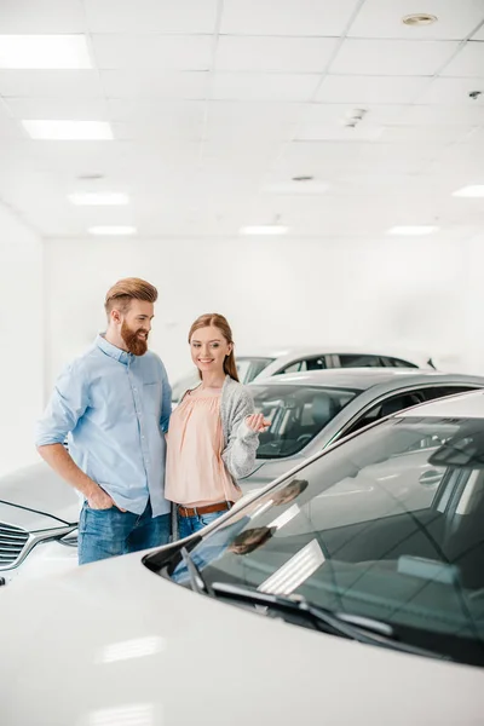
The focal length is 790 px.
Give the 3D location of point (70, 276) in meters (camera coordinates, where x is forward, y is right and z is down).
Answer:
(14.74, -3.18, -1.61)

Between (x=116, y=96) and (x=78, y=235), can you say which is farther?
(x=78, y=235)

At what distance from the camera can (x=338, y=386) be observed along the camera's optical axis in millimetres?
4062

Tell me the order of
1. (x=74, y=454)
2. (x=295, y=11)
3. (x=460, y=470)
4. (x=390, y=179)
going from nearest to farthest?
(x=460, y=470), (x=74, y=454), (x=295, y=11), (x=390, y=179)

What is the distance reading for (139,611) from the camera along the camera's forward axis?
5.38ft

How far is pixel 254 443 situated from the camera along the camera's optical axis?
265 centimetres

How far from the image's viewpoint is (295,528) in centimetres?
196

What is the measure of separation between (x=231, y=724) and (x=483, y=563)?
28.5 inches

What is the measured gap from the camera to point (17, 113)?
6.72 metres

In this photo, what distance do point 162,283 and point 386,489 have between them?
13061mm

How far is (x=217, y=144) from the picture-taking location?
7.86m

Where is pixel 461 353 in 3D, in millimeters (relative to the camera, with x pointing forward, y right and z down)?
(15461, 4284, -177)

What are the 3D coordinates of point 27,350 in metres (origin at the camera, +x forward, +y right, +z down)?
(14.14, -3.83, -0.23)

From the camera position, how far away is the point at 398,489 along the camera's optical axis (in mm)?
2137

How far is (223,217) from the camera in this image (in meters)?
12.6

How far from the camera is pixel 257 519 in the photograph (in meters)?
2.00

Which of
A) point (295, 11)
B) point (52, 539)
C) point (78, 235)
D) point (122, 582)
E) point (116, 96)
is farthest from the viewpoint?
point (78, 235)

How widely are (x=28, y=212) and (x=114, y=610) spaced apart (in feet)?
36.8

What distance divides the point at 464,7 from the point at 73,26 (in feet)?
7.79

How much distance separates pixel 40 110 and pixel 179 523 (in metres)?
4.92

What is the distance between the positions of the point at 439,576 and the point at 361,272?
13958 mm

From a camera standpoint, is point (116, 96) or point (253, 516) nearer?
point (253, 516)

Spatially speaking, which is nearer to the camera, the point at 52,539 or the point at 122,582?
the point at 122,582
